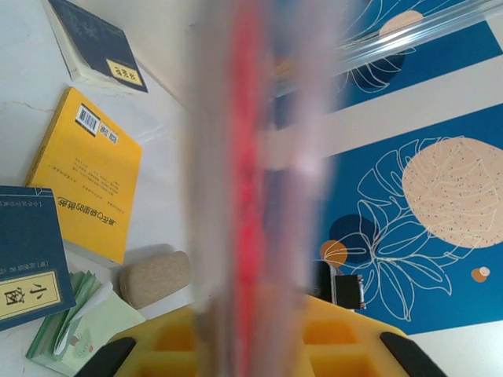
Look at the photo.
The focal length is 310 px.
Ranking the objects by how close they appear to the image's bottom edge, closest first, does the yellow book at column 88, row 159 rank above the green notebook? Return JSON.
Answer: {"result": "no"}
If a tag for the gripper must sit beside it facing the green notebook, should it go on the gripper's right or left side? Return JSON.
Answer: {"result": "left"}
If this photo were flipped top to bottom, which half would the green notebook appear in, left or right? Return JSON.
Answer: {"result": "left"}
